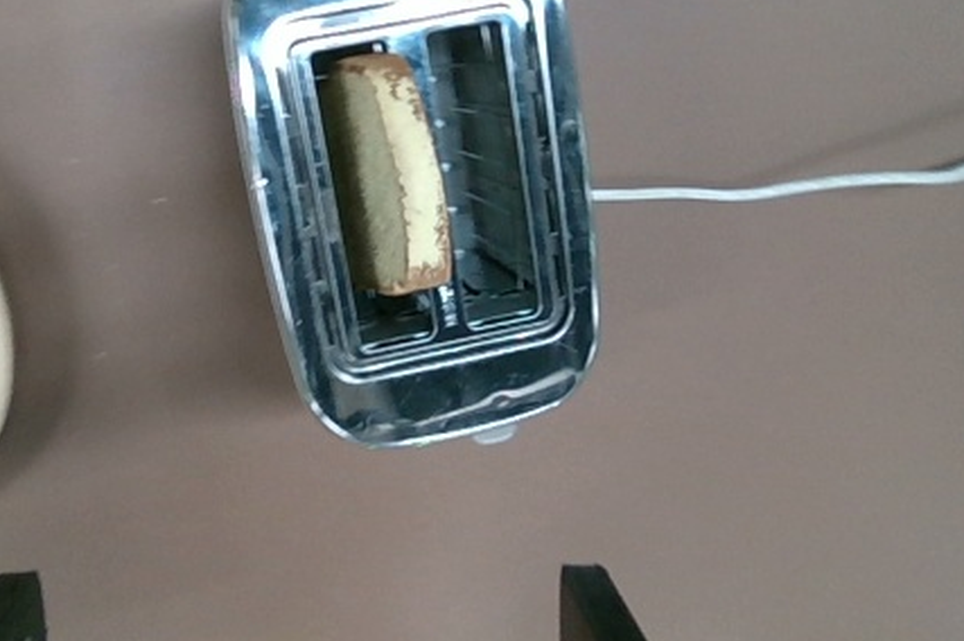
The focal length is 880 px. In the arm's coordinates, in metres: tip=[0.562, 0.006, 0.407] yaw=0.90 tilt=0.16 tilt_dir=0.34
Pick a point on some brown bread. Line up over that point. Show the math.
Brown bread: at (391, 172)
Spot straight below the gripper: (249, 231)
Error right in the picture ≈ 0.058 m
Error up in the picture ≈ 0.055 m
Picture right, in the arm's axes = (cos(yaw), sin(yaw)) = (cos(0.90), sin(0.90)) = (0.622, 0.783)
Picture up, in the arm's axes = (-sin(yaw), cos(yaw)) = (-0.783, 0.622)
Move = error right * picture right + error up * picture up = 0.058 * (0.622, 0.783) + 0.055 * (-0.783, 0.622) = (-0.007, 0.080) m
Goal = tip + move = (0.562, 0.006) + (-0.007, 0.080) = (0.555, 0.086) m
Distance to move = sqrt((-0.007)^2 + 0.080^2) = 0.080 m
Lined up to begin with (within 0.02 m)? 0.080 >= 0.02, so no
